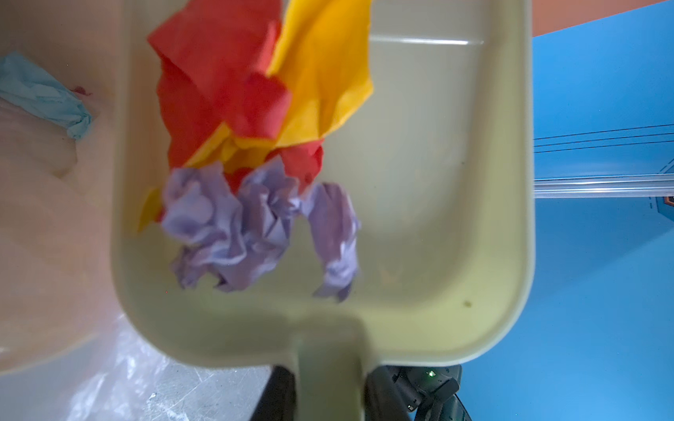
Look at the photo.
distance between the light blue scrap located at 37,94 and point 473,144 = 38 centimetres
distance between the pale green dustpan located at 432,173 and point 234,378 = 51 centimetres
distance between point 195,385 and point 277,377 = 44 centimetres
distance between point 54,405 and point 592,324 = 109 centimetres
